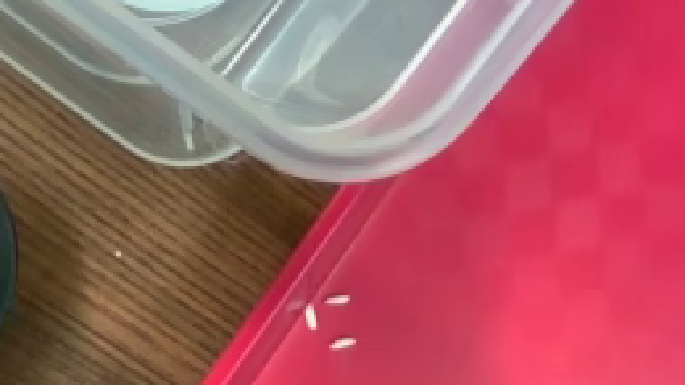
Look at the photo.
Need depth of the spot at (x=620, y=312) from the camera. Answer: 0.241 m
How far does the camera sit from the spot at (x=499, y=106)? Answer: 0.224 m
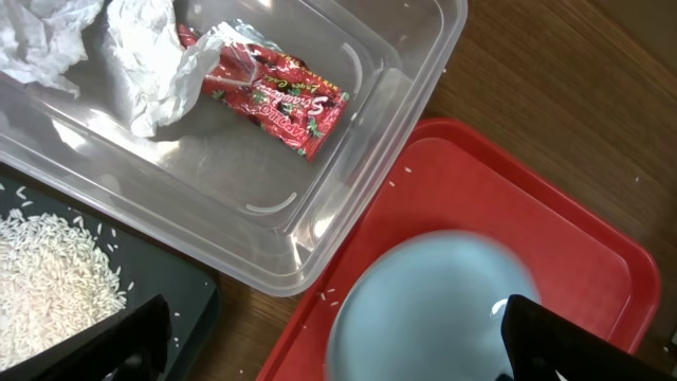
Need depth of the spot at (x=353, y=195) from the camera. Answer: 0.173 m
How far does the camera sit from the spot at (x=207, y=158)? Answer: 0.251 m
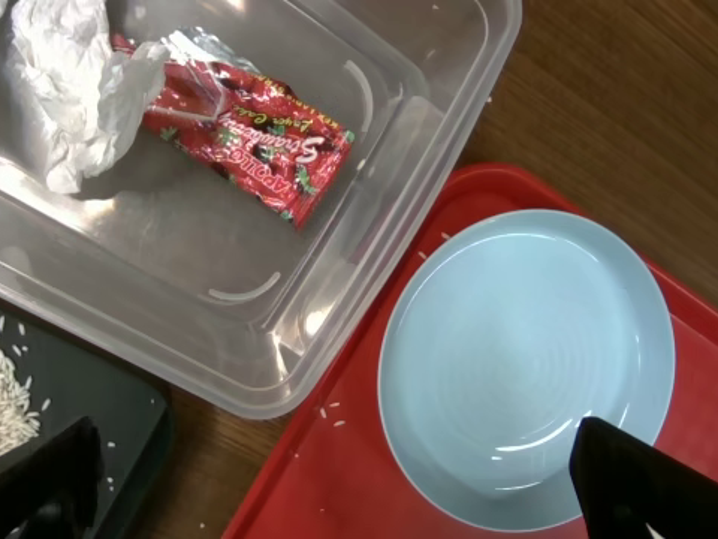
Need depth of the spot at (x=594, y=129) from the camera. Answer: 0.304 m
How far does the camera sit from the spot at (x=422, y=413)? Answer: 0.284 m
